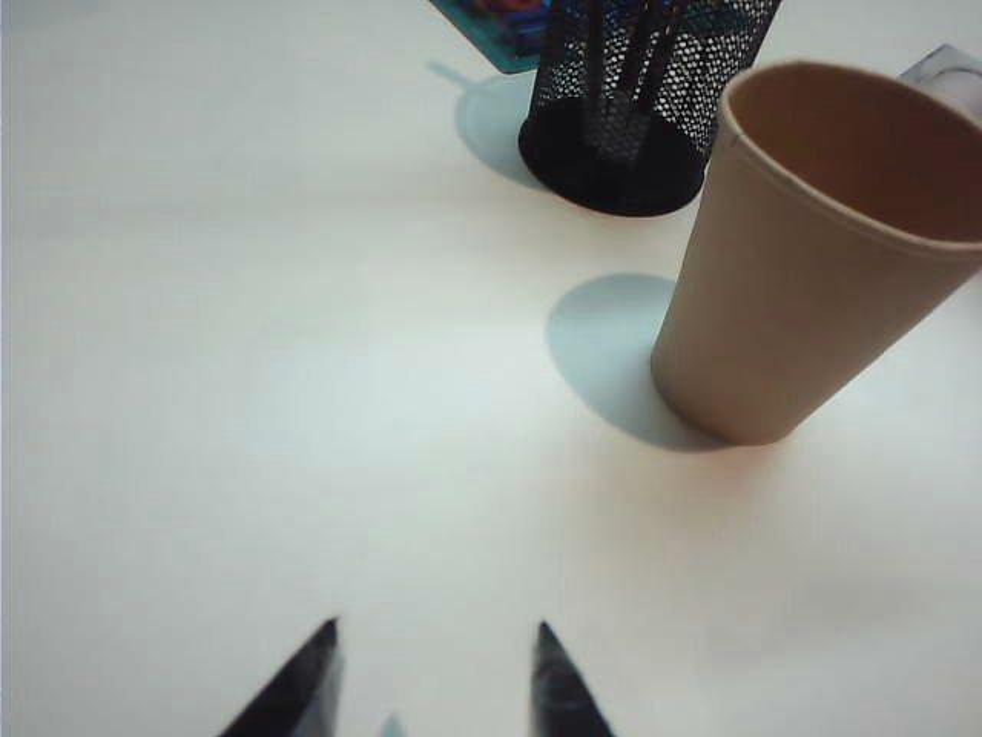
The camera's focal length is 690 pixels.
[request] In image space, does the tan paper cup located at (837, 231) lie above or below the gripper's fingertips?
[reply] In the camera image, the tan paper cup located at (837, 231) is above the gripper's fingertips.
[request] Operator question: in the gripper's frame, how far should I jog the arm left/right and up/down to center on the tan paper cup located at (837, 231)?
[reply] It's 8 cm right and 3 cm up in the gripper's frame.
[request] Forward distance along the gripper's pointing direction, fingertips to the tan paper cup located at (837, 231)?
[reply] 8 cm forward.
